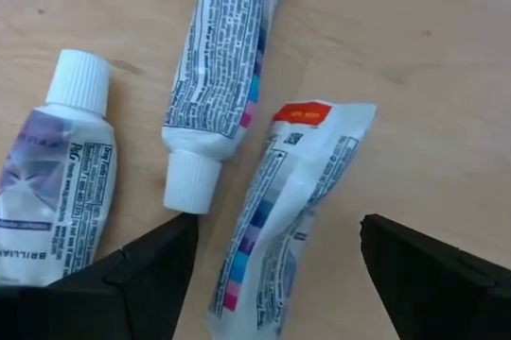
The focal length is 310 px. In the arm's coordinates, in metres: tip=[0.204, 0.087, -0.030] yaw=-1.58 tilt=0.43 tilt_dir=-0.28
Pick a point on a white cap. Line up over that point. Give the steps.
White cap: at (78, 91)
Where the gripper would land: (276, 223)
Offset right in the picture: about -0.061 m
Offset up in the picture: about 0.040 m
Picture right, in the arm's axes = (cos(yaw), sin(yaw)) = (cos(-1.58), sin(-1.58)) = (-0.009, -1.000)
Picture up, in the arm's axes = (-sin(yaw), cos(yaw)) = (1.000, -0.009)
Move = offset right * picture right + offset up * picture up = -0.061 * (-0.009, -1.000) + 0.040 * (1.000, -0.009) = (0.041, 0.061) m
New position = tip + move = (0.204, 0.087) + (0.041, 0.061) = (0.245, 0.148) m
Distance to move = sqrt(0.041^2 + 0.061^2) = 0.073 m
Lined up to begin with (within 0.02 m)? 0.073 >= 0.02, so no
